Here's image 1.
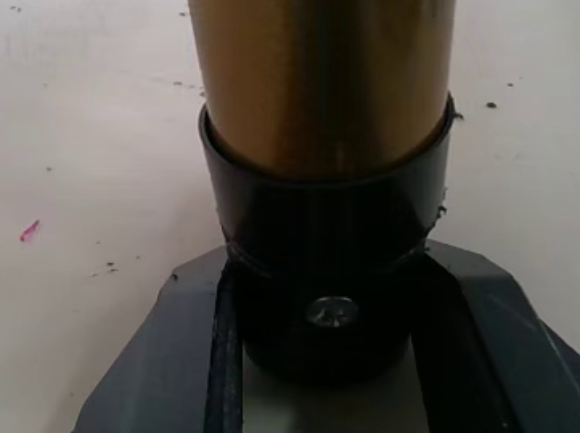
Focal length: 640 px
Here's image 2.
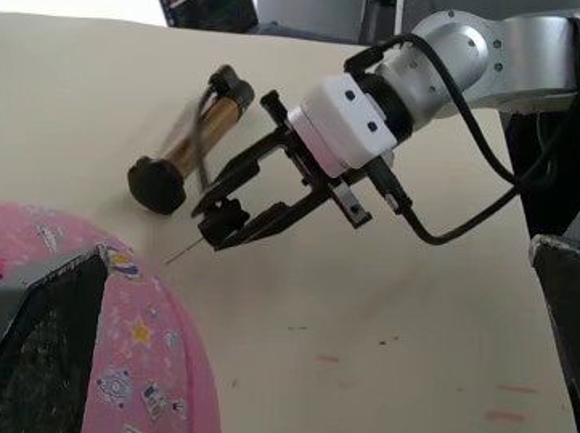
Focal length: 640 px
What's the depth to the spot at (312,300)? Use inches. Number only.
16
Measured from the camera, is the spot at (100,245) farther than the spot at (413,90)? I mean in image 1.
Yes.
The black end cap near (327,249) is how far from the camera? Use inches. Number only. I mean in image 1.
3
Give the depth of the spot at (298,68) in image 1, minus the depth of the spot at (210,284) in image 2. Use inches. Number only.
-14
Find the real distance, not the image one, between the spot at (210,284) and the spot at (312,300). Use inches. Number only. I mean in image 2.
3
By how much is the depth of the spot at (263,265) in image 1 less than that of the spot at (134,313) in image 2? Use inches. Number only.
4
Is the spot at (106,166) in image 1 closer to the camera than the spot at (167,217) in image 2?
Yes.
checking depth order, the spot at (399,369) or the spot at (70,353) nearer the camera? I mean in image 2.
spot at (70,353)
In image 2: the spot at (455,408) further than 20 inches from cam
No.
